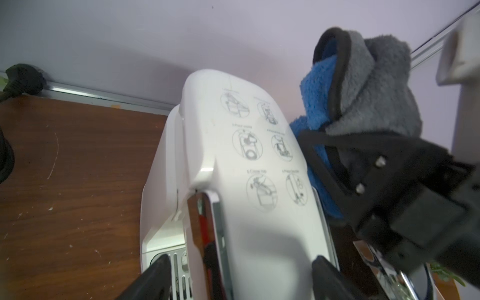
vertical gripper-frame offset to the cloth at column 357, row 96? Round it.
7 cm up

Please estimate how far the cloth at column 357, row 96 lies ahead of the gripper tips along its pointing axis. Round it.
7 cm

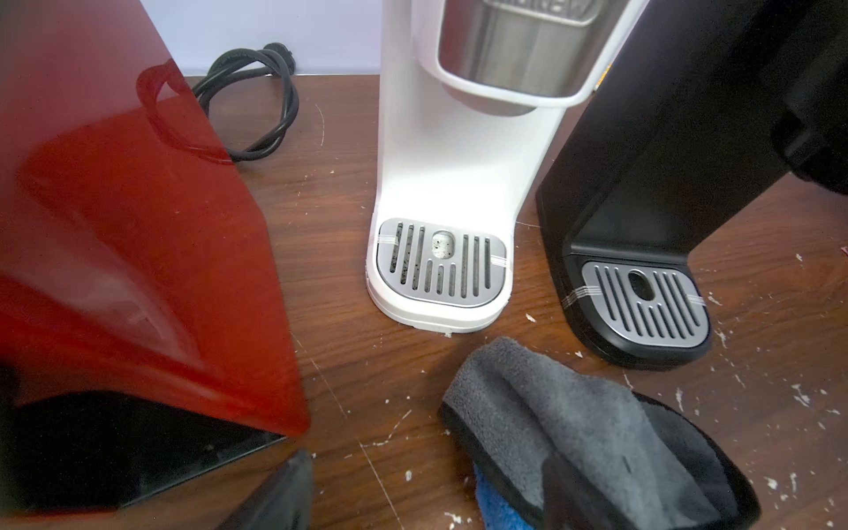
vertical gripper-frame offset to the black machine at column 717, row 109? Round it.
9 cm up

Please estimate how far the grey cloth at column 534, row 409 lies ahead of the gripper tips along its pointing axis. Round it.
4 cm

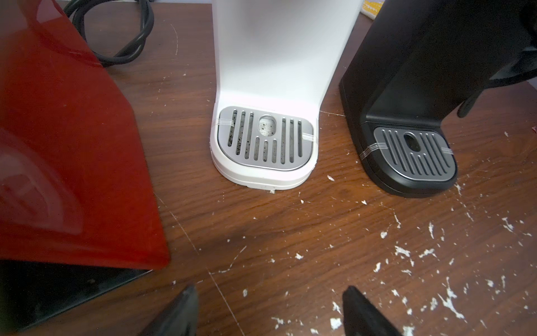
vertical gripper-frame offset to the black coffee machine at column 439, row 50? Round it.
11 cm up

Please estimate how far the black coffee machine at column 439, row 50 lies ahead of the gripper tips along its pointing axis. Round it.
14 cm

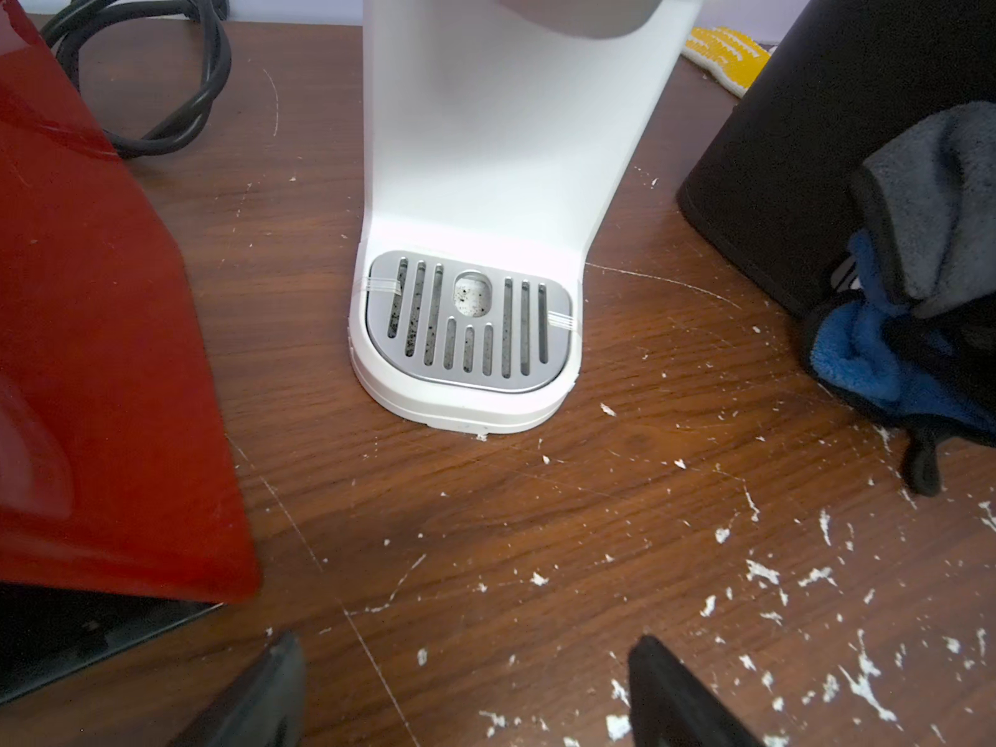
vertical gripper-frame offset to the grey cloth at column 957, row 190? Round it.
8 cm up

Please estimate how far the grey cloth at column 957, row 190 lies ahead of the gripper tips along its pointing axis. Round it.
16 cm

